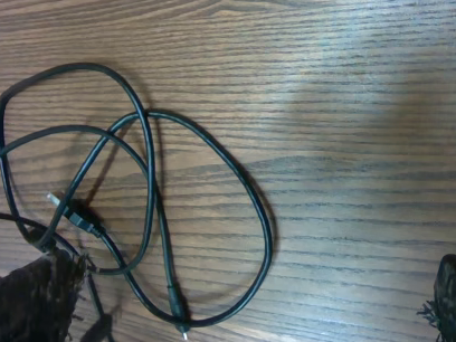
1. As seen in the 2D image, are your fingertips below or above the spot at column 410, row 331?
above
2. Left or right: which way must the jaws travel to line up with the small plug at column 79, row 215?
left
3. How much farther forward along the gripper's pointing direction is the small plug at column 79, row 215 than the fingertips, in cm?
roughly 14.1 cm
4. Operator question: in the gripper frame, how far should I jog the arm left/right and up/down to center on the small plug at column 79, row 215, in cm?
13.2 cm left, 8.7 cm down
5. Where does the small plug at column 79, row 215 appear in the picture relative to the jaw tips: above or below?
above
